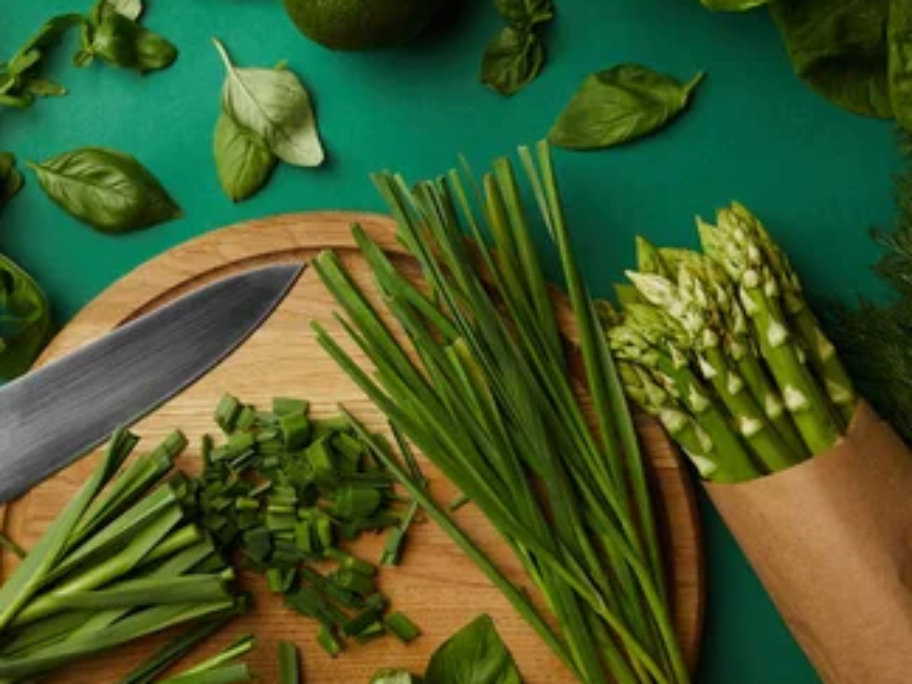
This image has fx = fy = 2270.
- Measured side to side, is the bundle of asparagus seen at (730, 353) larger than 110mm?
- no
- How far is the bundle of asparagus seen at (730, 353) from where the picture was taken?
- 878mm
